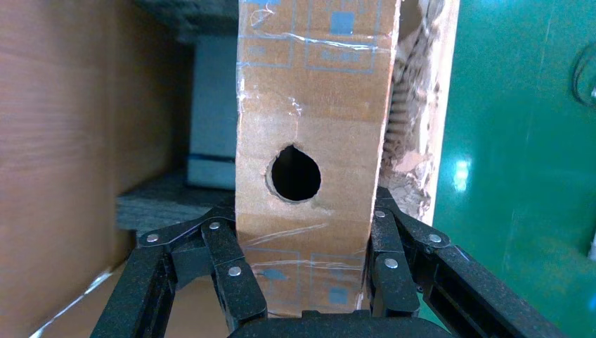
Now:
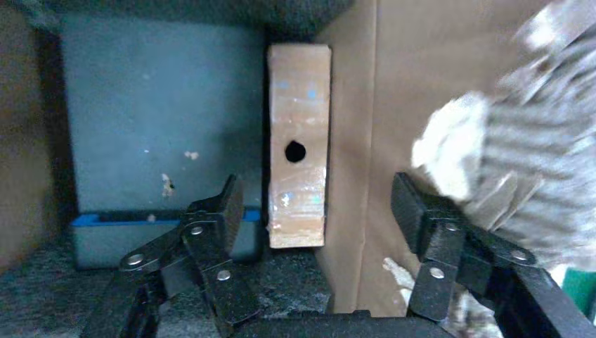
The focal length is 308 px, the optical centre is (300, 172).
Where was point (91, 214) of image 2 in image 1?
[197, 155]
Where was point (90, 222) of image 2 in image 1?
[196, 159]
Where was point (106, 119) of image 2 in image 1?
[213, 98]
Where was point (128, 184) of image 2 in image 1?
[219, 139]
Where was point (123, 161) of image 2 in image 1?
[218, 125]
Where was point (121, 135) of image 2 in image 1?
[220, 108]
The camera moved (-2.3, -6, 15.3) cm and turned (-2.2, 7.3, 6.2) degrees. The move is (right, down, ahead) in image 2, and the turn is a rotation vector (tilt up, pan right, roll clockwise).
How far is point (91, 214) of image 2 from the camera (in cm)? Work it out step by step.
In image 1: (197, 155)
Lens distortion: small
Corrected for the turn = (197, 155) rotated by (2.2, -7.3, -6.2) degrees = (149, 156)
Disparity in x = 149 − 91 = 58 px
Pixels from centre = 149 − 300 = -151 px
Depth = (focal length × move right − pixels from centre × move ahead) / disparity = (308 × (-2.3) − (-151) × 15.3) / 58 = (-708.4 − (-2310.3)) / 58 = 1601.9 / 58 = 27.6 cm
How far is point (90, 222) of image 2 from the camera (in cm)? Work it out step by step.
In image 1: (196, 159)
Lens distortion: small
Corrected for the turn = (196, 159) rotated by (2.2, -7.3, -6.2) degrees = (148, 160)
Disparity in y = 160 − 222 = -62 px
Pixels from centre = 160 − 172 = -12 px
Depth = (focal length × move down − pixels from centre × move ahead) / disparity = (308 × (-6) − (-12) × 15.3) / (-62) = (-1848 − (-183.6)) / (-62) = -1664.4 / (-62) = 26.8 cm
